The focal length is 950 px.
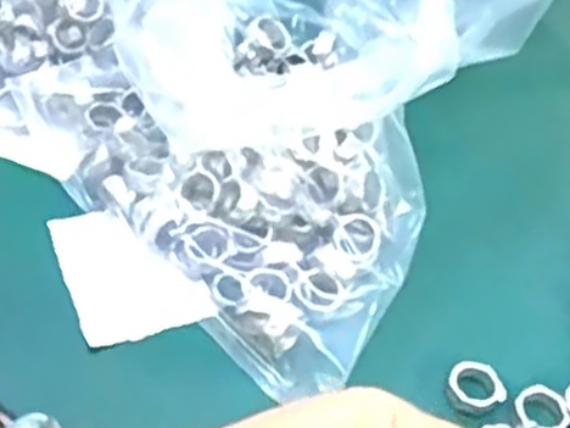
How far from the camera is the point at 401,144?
0.42 metres

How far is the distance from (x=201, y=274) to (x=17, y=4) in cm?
17.9

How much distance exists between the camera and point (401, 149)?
418 millimetres

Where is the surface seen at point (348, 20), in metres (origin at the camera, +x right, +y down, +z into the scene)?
(0.033, -0.099, 0.485)

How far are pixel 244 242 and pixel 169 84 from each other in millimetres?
73

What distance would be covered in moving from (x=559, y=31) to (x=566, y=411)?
25.9cm

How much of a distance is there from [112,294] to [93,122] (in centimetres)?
9.6

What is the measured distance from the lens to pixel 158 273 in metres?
0.40

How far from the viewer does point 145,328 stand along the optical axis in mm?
388

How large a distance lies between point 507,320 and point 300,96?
0.426ft

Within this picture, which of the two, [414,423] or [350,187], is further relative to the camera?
[350,187]

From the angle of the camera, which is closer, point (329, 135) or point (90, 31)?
point (329, 135)

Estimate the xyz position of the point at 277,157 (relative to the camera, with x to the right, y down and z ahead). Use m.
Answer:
(-0.004, -0.024, 0.410)

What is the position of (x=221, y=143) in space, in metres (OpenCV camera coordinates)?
(-0.027, -0.030, 0.404)

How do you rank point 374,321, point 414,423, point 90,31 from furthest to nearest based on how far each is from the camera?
point 90,31, point 374,321, point 414,423

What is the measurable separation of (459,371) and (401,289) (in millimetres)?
40

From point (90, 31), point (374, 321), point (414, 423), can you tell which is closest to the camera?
point (414, 423)

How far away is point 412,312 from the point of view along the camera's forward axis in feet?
1.28

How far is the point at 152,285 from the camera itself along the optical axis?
400 millimetres

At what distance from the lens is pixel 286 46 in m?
0.44

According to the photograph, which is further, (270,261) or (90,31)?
(90,31)

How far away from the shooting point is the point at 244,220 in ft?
1.30

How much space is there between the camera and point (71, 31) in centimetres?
46.6
